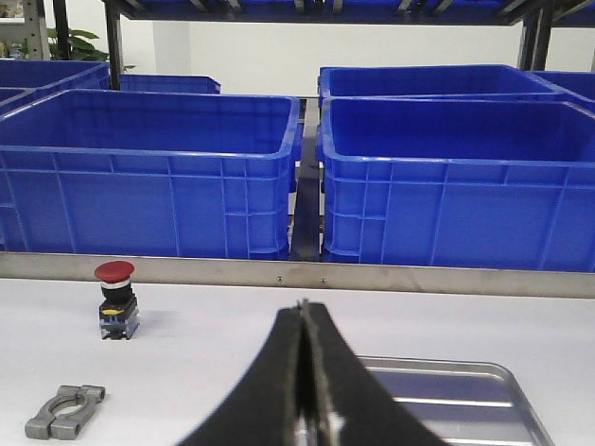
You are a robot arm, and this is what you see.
- range to the surface at column 560, row 262: 588 mm.
- camera depth of the surface at column 391, row 280: 598 mm.
- the surface at column 499, row 92 depth from viewpoint: 1043 mm.
- distance camera to the surface at column 407, row 210: 565 mm.
